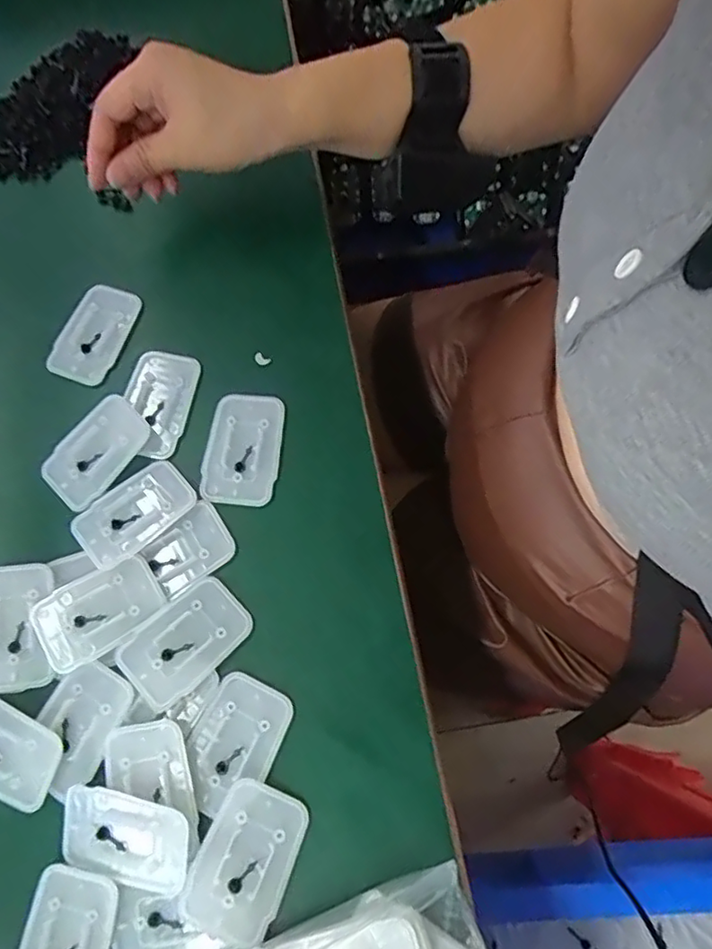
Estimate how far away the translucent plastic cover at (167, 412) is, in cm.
37.1
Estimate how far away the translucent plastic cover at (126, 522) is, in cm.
35.0
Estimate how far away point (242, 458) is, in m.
0.36
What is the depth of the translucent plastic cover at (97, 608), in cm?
33.2
